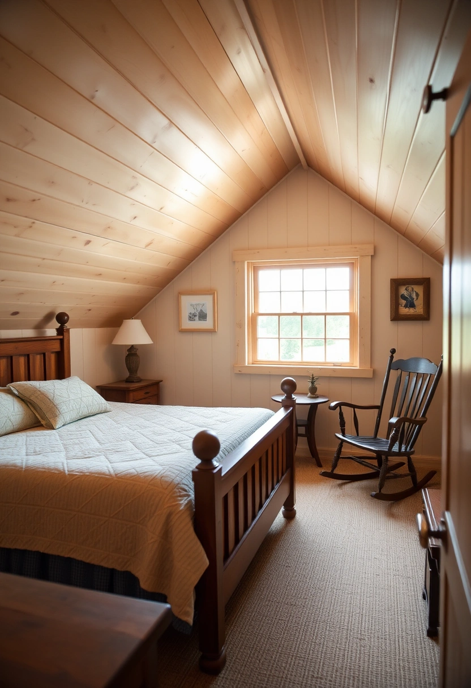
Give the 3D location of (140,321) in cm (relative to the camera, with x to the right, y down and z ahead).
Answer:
(-101, -24, 478)

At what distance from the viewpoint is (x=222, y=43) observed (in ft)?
7.32

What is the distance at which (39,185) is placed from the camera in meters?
2.43

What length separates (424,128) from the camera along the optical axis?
1.78 meters

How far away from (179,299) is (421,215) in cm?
265

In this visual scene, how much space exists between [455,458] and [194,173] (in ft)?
9.23

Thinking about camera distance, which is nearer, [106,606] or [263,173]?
[106,606]

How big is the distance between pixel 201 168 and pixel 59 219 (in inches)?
42.7

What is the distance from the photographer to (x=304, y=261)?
4465 millimetres

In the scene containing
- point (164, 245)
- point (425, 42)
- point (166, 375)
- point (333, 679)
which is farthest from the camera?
point (166, 375)

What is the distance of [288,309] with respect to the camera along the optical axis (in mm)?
4645

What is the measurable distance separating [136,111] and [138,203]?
83 cm

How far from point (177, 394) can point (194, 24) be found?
3534mm

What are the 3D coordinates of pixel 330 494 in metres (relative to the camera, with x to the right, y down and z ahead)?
(0.74, 1.17, 3.49)

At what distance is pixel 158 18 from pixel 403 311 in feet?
10.1

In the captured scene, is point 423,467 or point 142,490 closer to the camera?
point 142,490

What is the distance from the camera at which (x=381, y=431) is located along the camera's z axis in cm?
426

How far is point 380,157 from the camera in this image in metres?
2.58

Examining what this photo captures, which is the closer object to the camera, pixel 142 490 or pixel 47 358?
pixel 142 490

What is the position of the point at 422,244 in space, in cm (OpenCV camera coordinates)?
(157, -84, 379)

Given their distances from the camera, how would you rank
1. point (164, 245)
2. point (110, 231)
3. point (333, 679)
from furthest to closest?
point (164, 245) → point (110, 231) → point (333, 679)

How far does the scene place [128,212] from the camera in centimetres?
315

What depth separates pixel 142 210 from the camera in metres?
3.26
